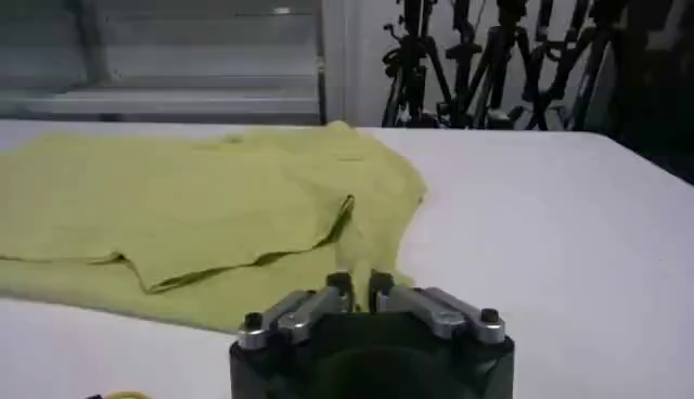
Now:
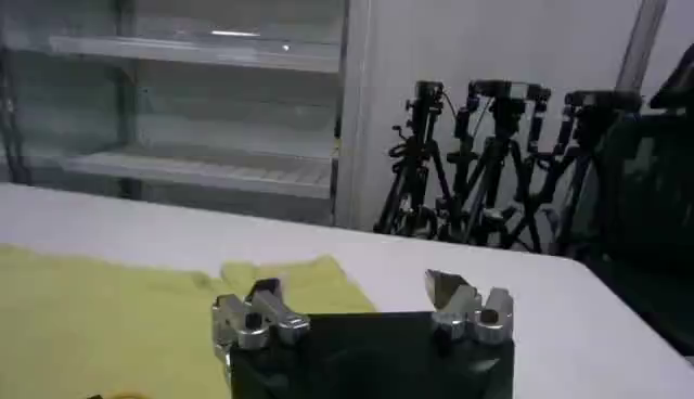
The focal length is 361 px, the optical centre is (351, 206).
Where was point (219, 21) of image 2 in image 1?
out of view
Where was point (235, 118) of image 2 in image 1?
[210, 39]
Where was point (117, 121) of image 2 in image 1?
[82, 56]
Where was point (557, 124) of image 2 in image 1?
[571, 4]
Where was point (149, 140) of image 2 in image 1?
[121, 74]
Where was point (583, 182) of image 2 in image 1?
[600, 69]
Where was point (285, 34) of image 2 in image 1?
out of view
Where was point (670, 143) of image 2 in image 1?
out of view
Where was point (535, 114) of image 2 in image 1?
out of view
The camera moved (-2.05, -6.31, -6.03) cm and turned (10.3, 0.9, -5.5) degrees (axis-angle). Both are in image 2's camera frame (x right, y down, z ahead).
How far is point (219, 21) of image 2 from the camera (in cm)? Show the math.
In image 1: out of view, so can't triangulate
Depth ≈ 136.7 cm
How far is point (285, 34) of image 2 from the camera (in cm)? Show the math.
In image 1: out of view, so can't triangulate
Depth ≈ 135.7 cm
